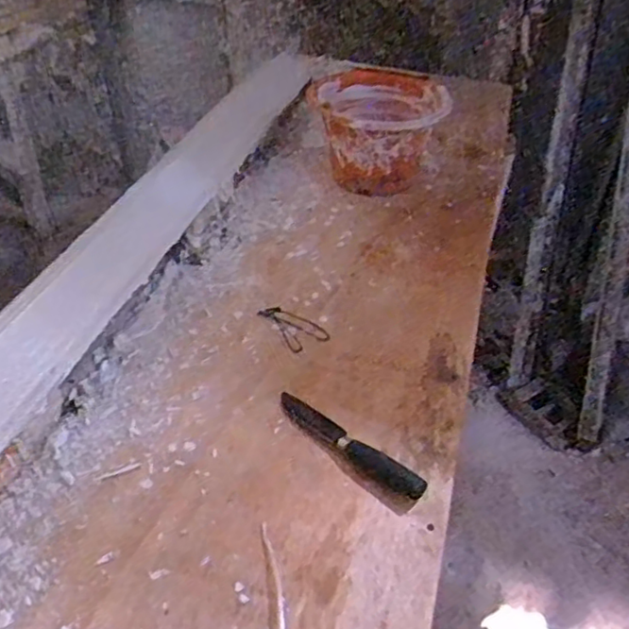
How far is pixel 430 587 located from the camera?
61.0cm

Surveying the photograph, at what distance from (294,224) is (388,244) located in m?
0.160

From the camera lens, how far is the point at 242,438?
741 mm

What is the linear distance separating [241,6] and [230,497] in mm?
1465

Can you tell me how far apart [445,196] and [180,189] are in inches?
18.29

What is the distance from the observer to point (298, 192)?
1.150 metres

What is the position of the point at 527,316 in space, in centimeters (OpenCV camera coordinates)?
(59.3, 0.7, 179.4)

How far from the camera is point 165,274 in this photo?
37.13 inches

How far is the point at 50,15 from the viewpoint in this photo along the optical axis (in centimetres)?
197.0

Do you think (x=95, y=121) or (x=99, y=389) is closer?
(x=99, y=389)

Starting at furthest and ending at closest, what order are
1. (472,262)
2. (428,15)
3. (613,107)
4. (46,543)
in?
(428,15), (613,107), (472,262), (46,543)

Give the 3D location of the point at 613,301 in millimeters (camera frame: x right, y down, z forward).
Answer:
(730, -31, 1574)

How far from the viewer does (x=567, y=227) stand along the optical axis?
1578 mm

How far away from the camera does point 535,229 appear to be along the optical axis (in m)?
1.660

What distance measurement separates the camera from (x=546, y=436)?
1.785 m

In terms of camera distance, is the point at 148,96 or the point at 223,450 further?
the point at 148,96

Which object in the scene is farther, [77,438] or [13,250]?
[13,250]

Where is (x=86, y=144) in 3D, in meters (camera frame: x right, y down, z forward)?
(-0.805, -0.602, 2.275)

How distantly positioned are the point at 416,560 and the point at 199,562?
211mm

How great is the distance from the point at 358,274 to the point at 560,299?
36.75 inches

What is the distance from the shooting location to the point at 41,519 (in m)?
0.649

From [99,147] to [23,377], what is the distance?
5.760 ft

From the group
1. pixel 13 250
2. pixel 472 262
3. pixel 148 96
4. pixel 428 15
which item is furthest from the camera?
pixel 13 250
